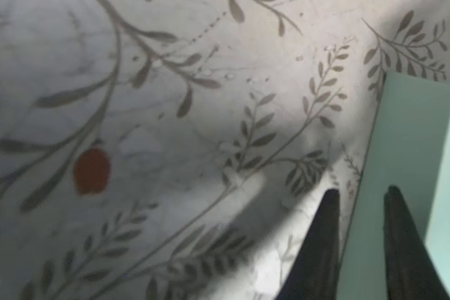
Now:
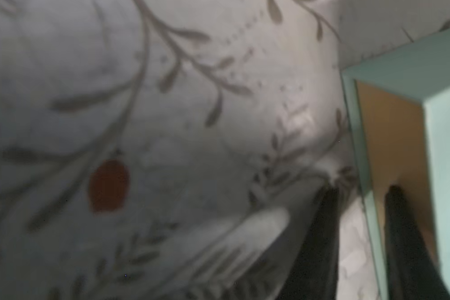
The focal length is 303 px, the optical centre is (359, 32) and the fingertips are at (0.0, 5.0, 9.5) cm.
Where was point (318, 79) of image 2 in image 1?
[283, 70]
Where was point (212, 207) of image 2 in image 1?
[188, 189]
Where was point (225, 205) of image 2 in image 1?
[200, 187]
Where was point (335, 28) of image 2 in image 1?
[296, 23]
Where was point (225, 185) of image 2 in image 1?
[199, 169]
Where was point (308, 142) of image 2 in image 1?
[277, 129]
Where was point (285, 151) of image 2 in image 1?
[255, 137]
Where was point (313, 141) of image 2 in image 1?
[282, 127]
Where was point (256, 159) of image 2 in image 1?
[227, 145]
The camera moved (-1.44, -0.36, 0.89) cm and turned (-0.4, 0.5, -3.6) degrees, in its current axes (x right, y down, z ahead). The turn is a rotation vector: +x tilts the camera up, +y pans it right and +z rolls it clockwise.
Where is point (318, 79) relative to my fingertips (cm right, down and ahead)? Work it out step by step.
Match in image 1: (283, 70)
Lens distortion: small
Corrected for the turn = (283, 70) rotated by (0.4, -0.5, 3.6) degrees = (278, 63)
Parallax in x = 278 - 318 = -40 px
Pixels from centre = 278 - 359 = -81 px
Depth = (focal length * move right - pixels from centre * move ahead) / parallax = (303 * (-1.44) - (-81) * 0.89) / (-40) = (-436.32 - (-72.09)) / (-40) = -364.23 / (-40) = 9.1 cm
Right of the camera = (x - centre x) * depth / focal length = (318 - 359) * 9.1 / 303 = -1.2 cm
Down from the camera = (y - centre y) * depth / focal length = (79 - 32) * 9.1 / 303 = 1.4 cm
From the fingertips = (right, down, depth) - fingertips = (-1.2, 1.4, 9.1) - (0.0, 5.0, 9.5) = (-1.2, -3.6, -0.4) cm
Would closing now pinch that exact spot? no
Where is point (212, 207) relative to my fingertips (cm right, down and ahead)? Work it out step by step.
Match in image 1: (188, 189)
Lens distortion: small
Corrected for the turn = (188, 189) rotated by (0.4, -0.5, 3.6) degrees = (176, 176)
Parallax in x = 176 - 212 = -36 px
Pixels from centre = 176 - 359 = -183 px
Depth = (focal length * move right - pixels from centre * move ahead) / parallax = (303 * (-1.44) - (-183) * 0.89) / (-36) = (-436.32 - (-162.87)) / (-36) = -273.45 / (-36) = 7.6 cm
Right of the camera ~ -3.7 cm
Down from the camera ~ 4.1 cm
From the fingertips = (right, down, depth) - fingertips = (-3.7, 4.1, 7.6) - (0.0, 5.0, 9.5) = (-3.7, -0.9, -1.9) cm
Would closing now pinch that exact spot? maybe
